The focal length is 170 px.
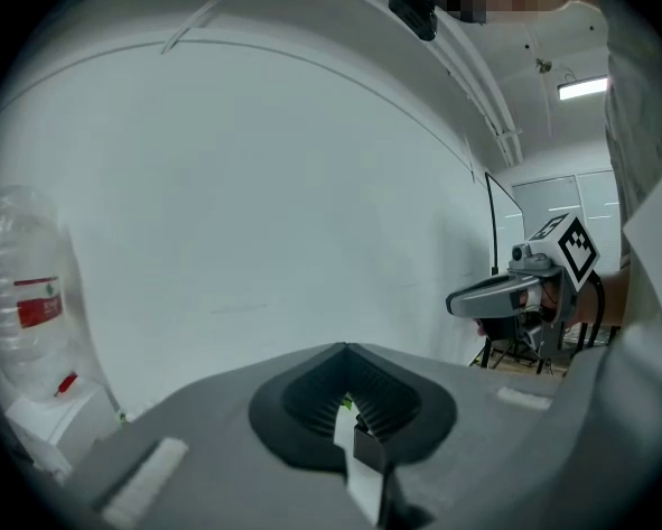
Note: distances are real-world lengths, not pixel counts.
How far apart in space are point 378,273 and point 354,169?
0.428 meters

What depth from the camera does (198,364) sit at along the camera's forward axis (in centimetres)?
37.2

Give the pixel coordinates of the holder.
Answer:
[369,446]

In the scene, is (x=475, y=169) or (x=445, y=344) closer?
(x=445, y=344)

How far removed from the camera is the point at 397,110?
2.463 feet

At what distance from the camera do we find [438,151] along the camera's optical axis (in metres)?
0.945

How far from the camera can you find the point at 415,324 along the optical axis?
0.759 metres

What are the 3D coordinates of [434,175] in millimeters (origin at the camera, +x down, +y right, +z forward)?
(-570, 650, 881)

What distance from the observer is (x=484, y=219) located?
1314mm

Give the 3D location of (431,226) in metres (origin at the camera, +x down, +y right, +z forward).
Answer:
(-0.212, 0.563, 0.839)

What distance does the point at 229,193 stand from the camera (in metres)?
0.419

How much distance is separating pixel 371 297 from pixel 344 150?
591 mm

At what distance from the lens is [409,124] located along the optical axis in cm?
79.6

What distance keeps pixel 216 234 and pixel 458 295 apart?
0.530m

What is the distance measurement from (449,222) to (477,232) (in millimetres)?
588

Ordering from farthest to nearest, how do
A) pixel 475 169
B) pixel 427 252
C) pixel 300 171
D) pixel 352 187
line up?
1. pixel 475 169
2. pixel 427 252
3. pixel 352 187
4. pixel 300 171

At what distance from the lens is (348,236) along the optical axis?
23.47 inches

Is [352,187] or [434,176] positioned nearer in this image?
[352,187]
